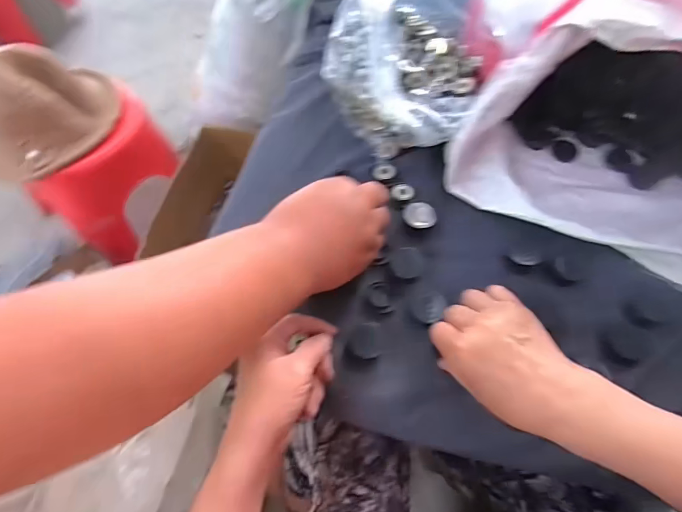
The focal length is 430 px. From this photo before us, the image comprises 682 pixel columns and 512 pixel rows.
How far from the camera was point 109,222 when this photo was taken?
34.61 inches

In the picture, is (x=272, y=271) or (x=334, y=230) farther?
(x=334, y=230)

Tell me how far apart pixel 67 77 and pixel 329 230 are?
0.75m

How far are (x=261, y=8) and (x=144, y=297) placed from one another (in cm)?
58.9

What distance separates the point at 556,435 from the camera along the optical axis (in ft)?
0.96

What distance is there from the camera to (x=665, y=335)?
402 millimetres

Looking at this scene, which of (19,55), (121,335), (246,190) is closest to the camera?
(121,335)

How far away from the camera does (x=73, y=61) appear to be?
142.7 cm

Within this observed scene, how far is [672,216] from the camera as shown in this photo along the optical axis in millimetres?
449

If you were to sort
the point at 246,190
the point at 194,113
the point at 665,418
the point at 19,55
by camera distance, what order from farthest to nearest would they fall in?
the point at 194,113, the point at 19,55, the point at 246,190, the point at 665,418

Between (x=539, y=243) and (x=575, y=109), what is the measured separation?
20.1 centimetres

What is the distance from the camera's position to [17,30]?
1.30 metres

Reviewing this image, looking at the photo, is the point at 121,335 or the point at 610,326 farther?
the point at 610,326

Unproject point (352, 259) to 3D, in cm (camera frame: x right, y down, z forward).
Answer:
(1.0, 0.3, 36.9)

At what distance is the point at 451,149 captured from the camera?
1.542 ft

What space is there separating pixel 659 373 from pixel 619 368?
0.103ft

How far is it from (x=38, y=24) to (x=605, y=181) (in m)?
1.63

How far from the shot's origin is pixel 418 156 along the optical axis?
0.51 metres

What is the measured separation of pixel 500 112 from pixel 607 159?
0.623ft

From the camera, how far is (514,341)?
313mm

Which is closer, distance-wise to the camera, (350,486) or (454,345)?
(454,345)

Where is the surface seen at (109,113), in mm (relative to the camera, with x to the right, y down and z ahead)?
(-463, -286, 857)

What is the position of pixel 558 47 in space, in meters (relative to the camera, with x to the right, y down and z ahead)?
(0.196, -0.187, 0.385)
